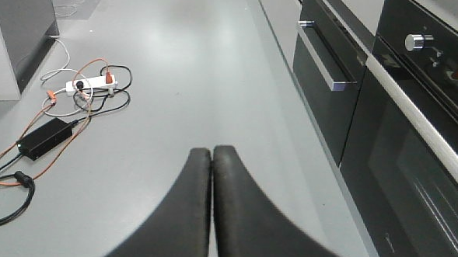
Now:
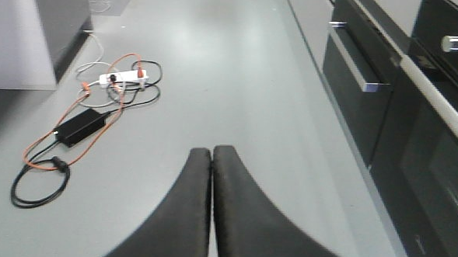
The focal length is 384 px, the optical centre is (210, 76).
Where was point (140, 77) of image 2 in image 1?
[109, 82]
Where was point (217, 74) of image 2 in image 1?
[189, 74]
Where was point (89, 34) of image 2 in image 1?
[55, 40]
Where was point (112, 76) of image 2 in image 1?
[79, 83]
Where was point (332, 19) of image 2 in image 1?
[300, 18]
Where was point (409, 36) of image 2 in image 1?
[374, 34]
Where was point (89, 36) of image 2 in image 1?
[54, 42]
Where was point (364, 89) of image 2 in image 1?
[332, 88]
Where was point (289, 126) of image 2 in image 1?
[261, 126]
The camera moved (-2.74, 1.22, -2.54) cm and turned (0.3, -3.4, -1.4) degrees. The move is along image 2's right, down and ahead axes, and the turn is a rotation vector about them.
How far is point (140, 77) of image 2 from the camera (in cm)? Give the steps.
In image 1: (109, 82)
Lens distortion: small
With the camera's turn undone = (109, 82) rotated by (-0.3, 3.4, 1.4) degrees = (133, 82)
Disparity in x = 133 - 140 = -7 px, too small to triangulate
Estimated depth ≈ 187.6 cm
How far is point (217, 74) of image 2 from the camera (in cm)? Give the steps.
In image 1: (189, 74)
Lens distortion: small
With the camera's turn undone = (189, 74) rotated by (-0.3, 3.4, 1.4) degrees = (212, 76)
Disparity in x = 212 - 217 = -5 px, too small to triangulate
Estimated depth ≈ 194.2 cm
